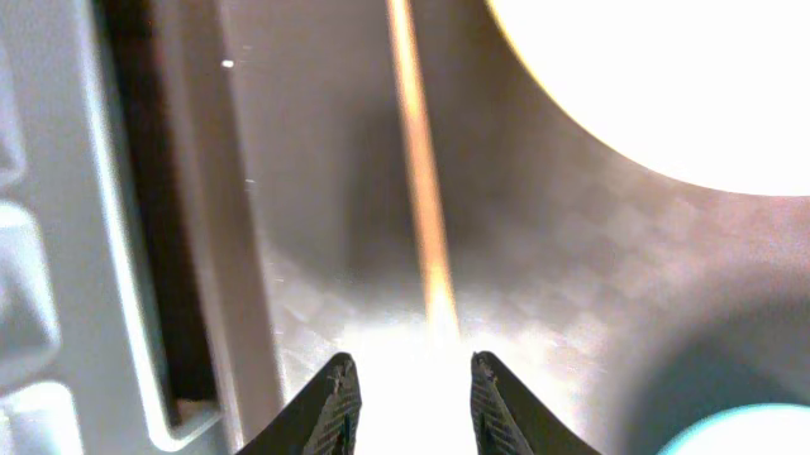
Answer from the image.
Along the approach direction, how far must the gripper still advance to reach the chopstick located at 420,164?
approx. 0.064 m
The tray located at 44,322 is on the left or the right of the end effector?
left
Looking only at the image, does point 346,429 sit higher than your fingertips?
no
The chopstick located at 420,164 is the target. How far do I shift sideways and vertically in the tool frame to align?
0.005 m to the right / 0.030 m up
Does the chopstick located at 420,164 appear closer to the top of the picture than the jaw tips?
yes
